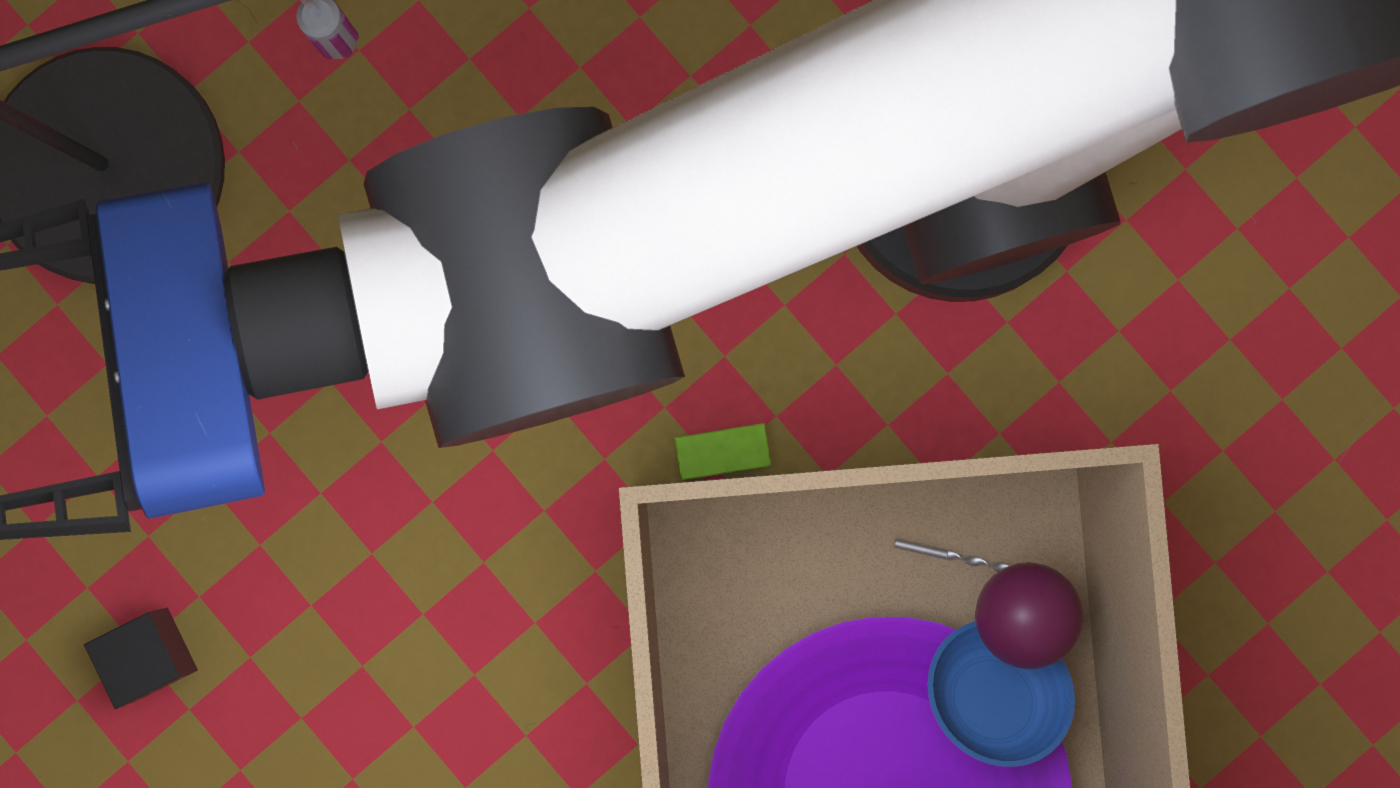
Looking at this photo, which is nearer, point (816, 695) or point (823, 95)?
point (823, 95)

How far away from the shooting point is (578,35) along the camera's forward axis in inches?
44.20

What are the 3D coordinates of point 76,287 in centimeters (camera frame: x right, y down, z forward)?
(-35.5, -6.1, 111.6)

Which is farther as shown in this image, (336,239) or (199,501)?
(336,239)

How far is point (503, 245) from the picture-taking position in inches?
30.26

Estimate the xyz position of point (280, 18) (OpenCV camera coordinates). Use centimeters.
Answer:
(-24.0, -21.5, 112.3)

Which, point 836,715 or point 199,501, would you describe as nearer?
point 199,501

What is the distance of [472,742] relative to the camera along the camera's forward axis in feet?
3.624

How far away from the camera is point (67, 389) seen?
1114 mm

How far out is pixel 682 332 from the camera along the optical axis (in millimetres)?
1115

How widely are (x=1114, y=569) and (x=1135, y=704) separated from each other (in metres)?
0.071

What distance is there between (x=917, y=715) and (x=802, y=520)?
126mm

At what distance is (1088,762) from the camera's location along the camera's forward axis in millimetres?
1101

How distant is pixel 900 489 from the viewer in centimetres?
110.8

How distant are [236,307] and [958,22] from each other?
30.4cm

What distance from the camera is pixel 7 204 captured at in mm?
1104

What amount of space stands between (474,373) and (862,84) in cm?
19.4
